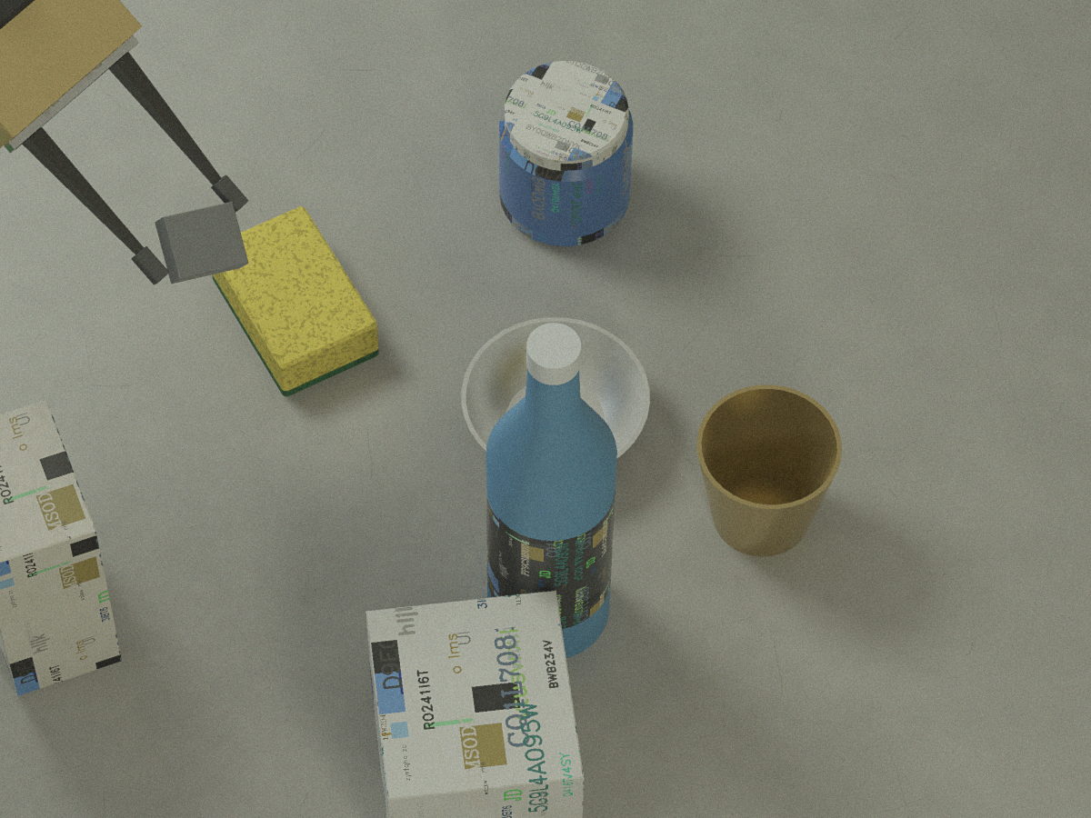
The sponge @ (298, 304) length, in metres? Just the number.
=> 0.11
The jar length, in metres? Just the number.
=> 0.12
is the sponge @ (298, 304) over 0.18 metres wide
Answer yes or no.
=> no
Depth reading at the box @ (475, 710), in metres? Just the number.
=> 2.06
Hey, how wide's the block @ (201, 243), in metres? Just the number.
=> 0.05
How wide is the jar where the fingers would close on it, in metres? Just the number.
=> 0.09
